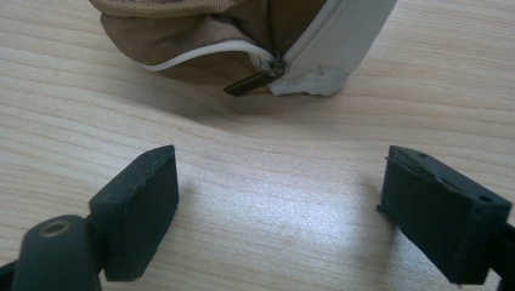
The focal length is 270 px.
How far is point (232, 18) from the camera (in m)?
0.092
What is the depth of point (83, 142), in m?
0.115
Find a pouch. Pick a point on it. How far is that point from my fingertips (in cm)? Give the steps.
Where the fingertips would meet: at (277, 160), depth ≈ 11.2 cm
Pouch: at (305, 39), depth ≈ 9.2 cm
Forward = object depth - fingertip depth = 9.2 - 11.2 = -2.0 cm
Right of the fingertips ≈ 0.8 cm
Down from the fingertips ≈ -4.4 cm
Straight-line distance = √(forward² + right² + down²) = √((-2.0)² + 0.8² + (-4.4)²) = 4.9 cm
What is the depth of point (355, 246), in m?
0.095
